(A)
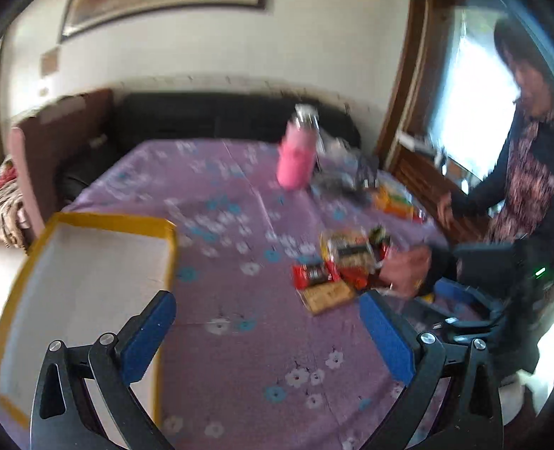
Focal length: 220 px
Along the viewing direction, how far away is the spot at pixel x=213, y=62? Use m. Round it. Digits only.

1.24

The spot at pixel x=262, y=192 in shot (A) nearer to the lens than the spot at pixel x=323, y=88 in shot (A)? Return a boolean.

true

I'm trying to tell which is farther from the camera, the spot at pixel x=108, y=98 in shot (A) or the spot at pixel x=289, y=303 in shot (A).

spot at pixel x=108, y=98 in shot (A)

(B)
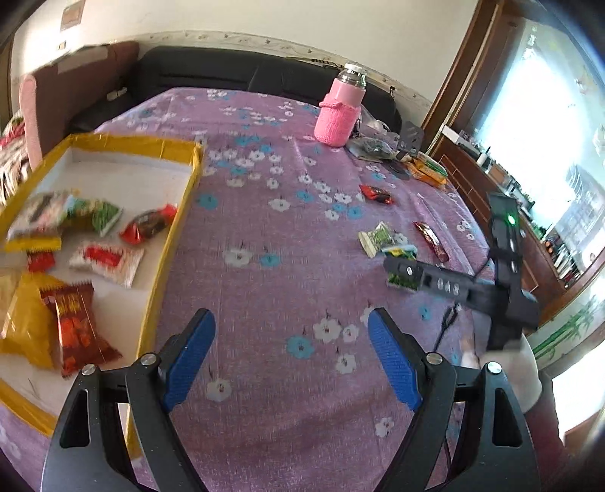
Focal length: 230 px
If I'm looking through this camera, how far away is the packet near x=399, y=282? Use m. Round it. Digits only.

0.25

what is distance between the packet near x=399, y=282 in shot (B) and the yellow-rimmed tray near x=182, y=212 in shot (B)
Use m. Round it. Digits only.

0.24

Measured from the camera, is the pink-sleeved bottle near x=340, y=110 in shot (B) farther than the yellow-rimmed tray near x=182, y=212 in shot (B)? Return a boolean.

true

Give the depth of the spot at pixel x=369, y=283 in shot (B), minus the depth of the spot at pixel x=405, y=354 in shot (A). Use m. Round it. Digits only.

0.18

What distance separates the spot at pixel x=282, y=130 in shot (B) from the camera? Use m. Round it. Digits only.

0.45

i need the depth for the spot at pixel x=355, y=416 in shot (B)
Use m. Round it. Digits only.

0.15

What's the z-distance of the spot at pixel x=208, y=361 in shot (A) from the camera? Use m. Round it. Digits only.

0.18

